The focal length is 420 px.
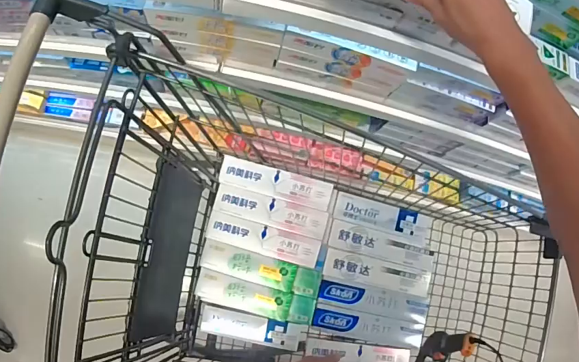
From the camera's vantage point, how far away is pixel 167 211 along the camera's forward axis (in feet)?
2.039

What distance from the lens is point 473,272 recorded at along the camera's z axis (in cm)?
89.1

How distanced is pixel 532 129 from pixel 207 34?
1.800 ft

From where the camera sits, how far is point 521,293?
2.284 ft

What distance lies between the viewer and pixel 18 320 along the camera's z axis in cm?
132.1

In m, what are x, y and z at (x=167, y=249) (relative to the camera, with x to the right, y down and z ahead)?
(-0.195, 0.105, 0.642)

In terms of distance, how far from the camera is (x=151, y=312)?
0.597 metres

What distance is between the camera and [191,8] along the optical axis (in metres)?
0.601

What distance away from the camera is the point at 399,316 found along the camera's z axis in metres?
0.833

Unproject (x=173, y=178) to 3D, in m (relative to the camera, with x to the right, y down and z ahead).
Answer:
(-0.175, -0.006, 0.618)

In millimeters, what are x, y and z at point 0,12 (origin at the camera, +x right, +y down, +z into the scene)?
(-558, -340, 623)

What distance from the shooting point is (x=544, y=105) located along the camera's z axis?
28.5 cm

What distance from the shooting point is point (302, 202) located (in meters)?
0.826
